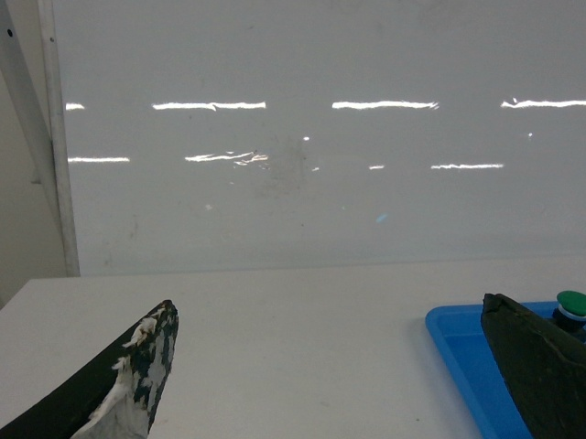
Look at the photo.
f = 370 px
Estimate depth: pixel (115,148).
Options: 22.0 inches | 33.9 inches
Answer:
22.0 inches
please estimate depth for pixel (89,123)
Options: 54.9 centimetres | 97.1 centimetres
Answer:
54.9 centimetres
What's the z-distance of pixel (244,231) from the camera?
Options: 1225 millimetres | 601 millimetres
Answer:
601 millimetres
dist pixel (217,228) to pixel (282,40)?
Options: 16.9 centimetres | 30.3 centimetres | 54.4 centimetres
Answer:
30.3 centimetres
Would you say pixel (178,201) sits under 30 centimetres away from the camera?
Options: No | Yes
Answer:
No
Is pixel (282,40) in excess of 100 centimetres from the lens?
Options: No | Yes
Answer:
No
